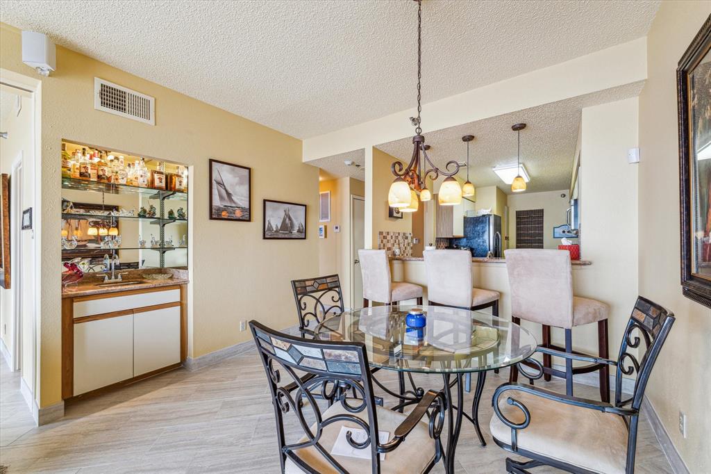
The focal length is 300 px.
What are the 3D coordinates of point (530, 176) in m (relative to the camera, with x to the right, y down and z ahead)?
(3.29, -1.13, 5.57)

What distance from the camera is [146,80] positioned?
2.63m

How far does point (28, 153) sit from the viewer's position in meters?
2.28

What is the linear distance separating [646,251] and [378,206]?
251 centimetres

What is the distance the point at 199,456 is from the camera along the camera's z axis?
174cm

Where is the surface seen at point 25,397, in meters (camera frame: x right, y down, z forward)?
(-2.58, 1.25, 2.31)

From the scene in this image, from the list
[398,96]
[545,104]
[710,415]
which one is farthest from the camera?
[398,96]

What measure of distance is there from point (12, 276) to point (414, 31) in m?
4.13

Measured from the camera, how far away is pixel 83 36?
6.82 ft

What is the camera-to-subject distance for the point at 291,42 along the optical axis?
2.15 meters

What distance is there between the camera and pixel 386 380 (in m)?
2.66

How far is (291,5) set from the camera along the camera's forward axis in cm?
182

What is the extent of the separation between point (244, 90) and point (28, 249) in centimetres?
221

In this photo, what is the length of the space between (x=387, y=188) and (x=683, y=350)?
10.0 ft

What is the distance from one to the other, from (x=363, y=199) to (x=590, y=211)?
3.55 m

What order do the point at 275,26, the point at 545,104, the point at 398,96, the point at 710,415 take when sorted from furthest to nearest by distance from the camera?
1. the point at 398,96
2. the point at 545,104
3. the point at 275,26
4. the point at 710,415

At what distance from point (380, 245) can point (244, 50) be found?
253 centimetres

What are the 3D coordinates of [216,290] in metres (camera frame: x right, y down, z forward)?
(-1.48, 0.56, 3.13)

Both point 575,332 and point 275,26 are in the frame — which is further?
point 575,332

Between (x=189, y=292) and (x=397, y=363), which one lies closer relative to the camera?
(x=397, y=363)

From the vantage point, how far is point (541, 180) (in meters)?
5.91

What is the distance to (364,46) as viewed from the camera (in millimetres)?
2188

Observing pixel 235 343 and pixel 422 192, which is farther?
pixel 235 343
